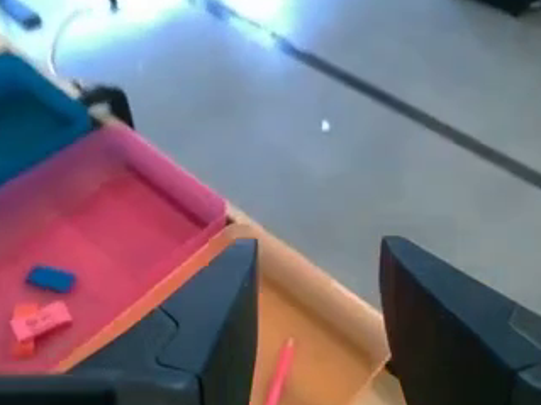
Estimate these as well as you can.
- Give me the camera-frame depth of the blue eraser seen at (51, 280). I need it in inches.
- 21.6 inches
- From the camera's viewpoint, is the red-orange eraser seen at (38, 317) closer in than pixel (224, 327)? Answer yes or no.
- No
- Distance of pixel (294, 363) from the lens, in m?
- 0.508 meters
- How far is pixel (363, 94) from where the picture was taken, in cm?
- 223.4 centimeters
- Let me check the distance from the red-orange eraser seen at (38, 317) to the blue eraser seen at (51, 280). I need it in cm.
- 4.4 centimeters
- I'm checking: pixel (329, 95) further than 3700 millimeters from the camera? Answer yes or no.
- No
